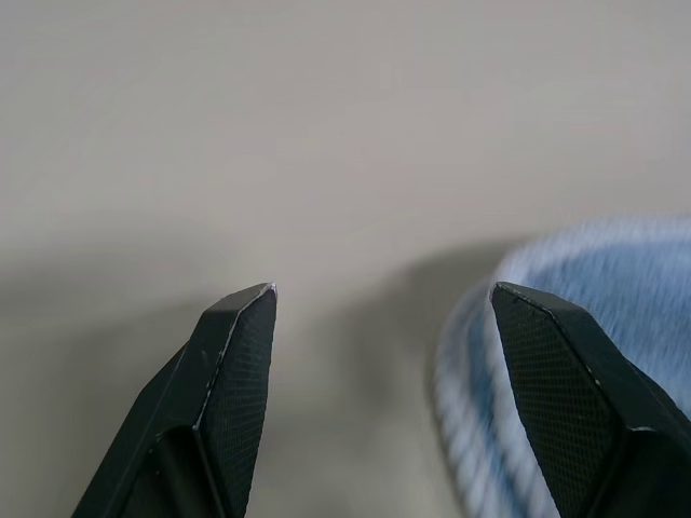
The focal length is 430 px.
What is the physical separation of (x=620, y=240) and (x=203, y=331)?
13.7 centimetres

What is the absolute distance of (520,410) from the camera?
0.089 meters

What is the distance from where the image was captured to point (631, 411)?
0.058 m

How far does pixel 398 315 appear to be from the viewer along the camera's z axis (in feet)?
0.425

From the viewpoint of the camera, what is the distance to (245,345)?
0.255ft

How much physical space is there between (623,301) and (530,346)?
7.6cm

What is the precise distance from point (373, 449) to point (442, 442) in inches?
0.80

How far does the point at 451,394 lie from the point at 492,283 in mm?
38

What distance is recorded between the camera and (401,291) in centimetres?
13.4

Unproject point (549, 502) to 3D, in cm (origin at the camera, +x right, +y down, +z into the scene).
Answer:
(4.9, 5.9, 10.1)

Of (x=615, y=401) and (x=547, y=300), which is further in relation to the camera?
(x=547, y=300)

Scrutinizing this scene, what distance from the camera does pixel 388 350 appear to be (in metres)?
0.123

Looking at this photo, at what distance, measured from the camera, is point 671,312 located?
13.5 centimetres

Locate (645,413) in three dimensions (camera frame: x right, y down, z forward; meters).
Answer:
(0.042, 0.021, 0.058)

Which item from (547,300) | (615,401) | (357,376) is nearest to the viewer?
(615,401)

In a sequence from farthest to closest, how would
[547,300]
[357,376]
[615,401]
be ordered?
[357,376] > [547,300] > [615,401]

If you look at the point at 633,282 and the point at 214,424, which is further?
the point at 633,282

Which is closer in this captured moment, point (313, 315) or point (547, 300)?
point (547, 300)

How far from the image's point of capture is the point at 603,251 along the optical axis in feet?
0.457

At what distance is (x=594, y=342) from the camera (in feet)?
0.227

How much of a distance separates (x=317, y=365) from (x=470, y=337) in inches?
1.79

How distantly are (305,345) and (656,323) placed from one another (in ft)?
0.367

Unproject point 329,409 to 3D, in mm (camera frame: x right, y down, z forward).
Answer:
(-4, 38, 108)
